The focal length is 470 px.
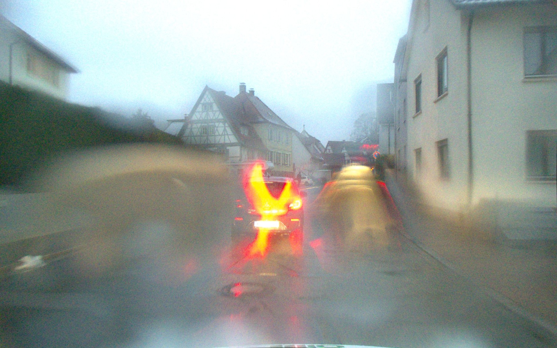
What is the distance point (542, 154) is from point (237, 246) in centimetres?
926

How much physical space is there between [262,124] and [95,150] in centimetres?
4531

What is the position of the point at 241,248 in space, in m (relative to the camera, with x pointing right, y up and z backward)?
(-0.84, -1.50, -9.49)

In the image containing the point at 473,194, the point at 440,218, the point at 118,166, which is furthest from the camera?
the point at 440,218

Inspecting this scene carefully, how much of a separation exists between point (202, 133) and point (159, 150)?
1362 inches

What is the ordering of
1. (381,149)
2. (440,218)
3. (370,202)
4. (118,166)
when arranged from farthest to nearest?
(381,149) > (370,202) > (440,218) > (118,166)

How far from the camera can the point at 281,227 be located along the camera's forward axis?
31.4 ft

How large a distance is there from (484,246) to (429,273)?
21.0 ft

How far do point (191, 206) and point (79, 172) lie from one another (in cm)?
930

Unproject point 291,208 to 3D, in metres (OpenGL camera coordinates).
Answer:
(0.16, -0.73, -9.66)

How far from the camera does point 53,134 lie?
35.9 ft

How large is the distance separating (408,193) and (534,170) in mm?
7857

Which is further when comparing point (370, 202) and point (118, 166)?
point (370, 202)

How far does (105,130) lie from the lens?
43.8 ft

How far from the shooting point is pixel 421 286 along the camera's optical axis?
21.6 feet

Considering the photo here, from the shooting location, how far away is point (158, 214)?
17657 mm

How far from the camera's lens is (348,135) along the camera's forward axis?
41893 mm

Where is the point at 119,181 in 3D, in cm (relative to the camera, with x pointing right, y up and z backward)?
(-510, -29, -1462)

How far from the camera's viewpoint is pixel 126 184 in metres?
15.2

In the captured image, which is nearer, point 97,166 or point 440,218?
point 97,166

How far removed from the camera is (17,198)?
9.97 meters

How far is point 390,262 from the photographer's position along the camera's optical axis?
8363mm

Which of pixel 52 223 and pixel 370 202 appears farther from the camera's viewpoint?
pixel 370 202
